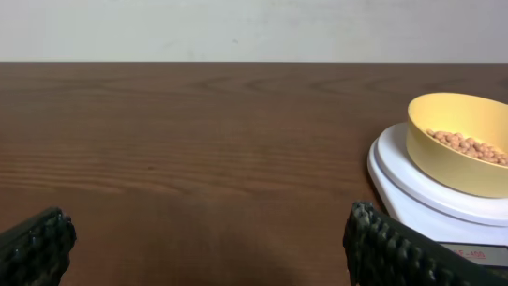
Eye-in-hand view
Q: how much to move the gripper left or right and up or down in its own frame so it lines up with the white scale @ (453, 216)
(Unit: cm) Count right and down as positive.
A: 21.0, 11.9
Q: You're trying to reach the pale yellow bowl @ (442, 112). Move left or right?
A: right
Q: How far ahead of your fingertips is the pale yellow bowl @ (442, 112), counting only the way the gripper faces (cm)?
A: 22.6
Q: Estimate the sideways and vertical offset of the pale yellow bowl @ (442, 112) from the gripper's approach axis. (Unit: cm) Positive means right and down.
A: 25.2, 6.6
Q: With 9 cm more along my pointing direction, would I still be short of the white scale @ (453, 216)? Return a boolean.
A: True
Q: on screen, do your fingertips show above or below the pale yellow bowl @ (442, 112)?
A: Below
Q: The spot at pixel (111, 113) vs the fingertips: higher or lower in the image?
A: Higher
